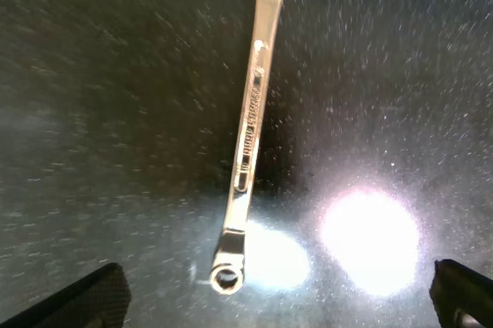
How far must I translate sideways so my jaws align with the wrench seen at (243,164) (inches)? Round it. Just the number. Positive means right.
-1

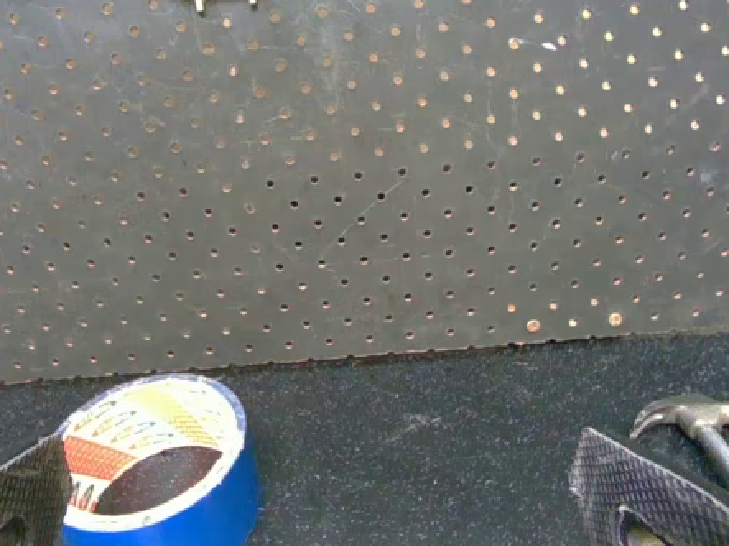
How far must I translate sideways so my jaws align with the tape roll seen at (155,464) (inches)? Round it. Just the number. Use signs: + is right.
-4

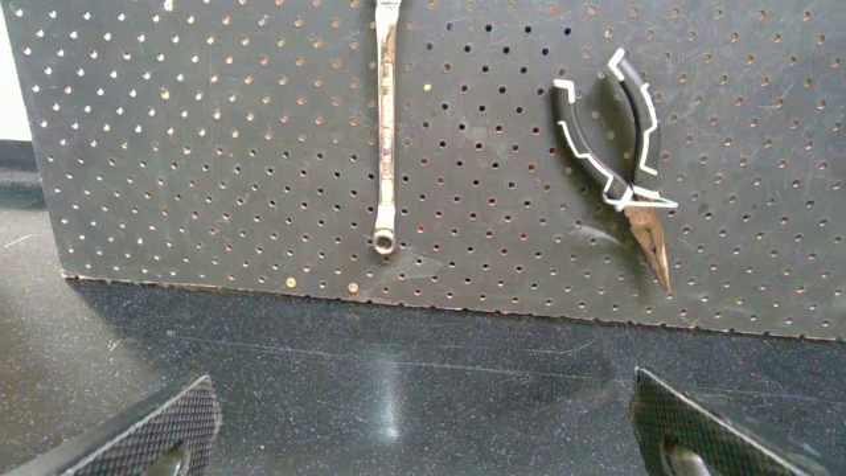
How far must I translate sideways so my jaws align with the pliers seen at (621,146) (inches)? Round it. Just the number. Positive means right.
5

